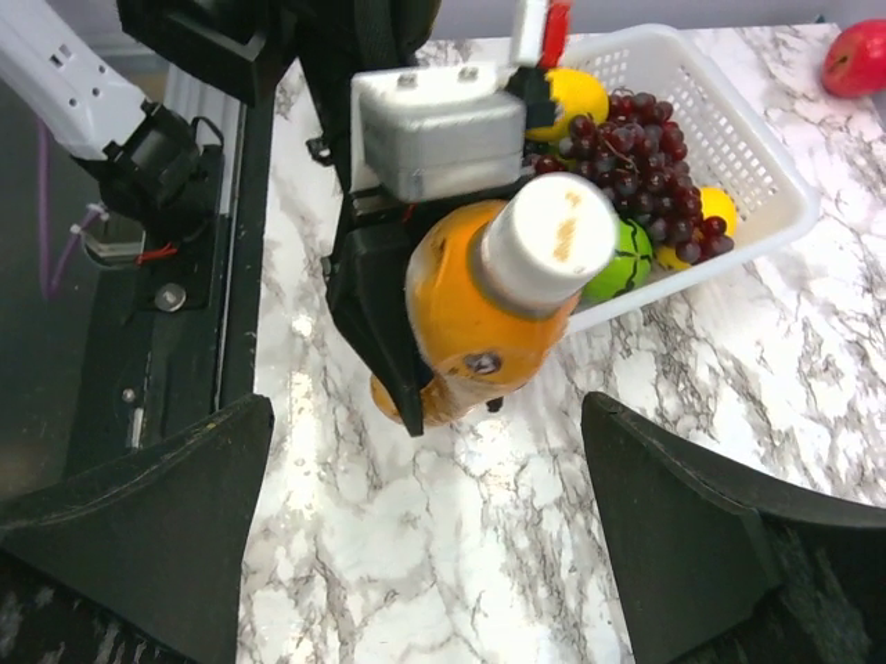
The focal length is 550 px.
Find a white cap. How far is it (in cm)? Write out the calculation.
Pixel: (551, 238)
Edge pixels: (501, 290), (600, 191)
Size in the image = √((600 − 501)² + (290 − 191)²) = 140 px
True size ≈ 3.6 cm
Depth = focal length × true size / size in the image = 550 × 3.6 / 140 = 14.1 cm
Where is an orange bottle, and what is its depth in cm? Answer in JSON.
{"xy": [496, 275], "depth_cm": 14.8}
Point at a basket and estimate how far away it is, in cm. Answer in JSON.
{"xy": [737, 155], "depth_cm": 50.3}
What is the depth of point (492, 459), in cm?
48.1
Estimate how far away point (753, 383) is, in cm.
50.6
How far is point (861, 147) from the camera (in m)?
0.61
